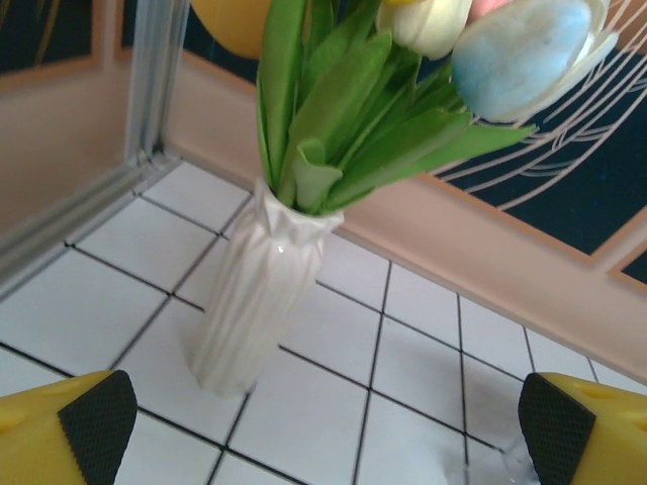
(1) How much extra distance from the camera does the surface at (363, 355) have compared with the surface at (185, 333)? No need to be exact. Say it as you would aloud.
Solution: six centimetres
(2) I want to know how far the surface at (343, 330) is from the camera. No need to be exact. Say it as you would aloud.
Solution: forty centimetres
(3) What's the camera depth reading for the vase near (258, 293)? No need to be exact. Say it as you would aloud.
Solution: twenty-three centimetres
(4) Determine whether the surface at (232, 91) or the surface at (115, 413) is closer to the camera.
Solution: the surface at (115, 413)
(5) what depth is the surface at (533, 321) at
No need to be exact. Say it as you would aloud.
Solution: fifty-five centimetres
(6) How much distance separates the camera from the surface at (54, 118)? No need to be exact. Say it as you would aloud.
Solution: thirty-seven centimetres
(7) Not the pixel distance, the real one: how far is the surface at (54, 118) from the vase near (258, 293)? No need to be exact. Say it as you would aloud.
Solution: thirty centimetres
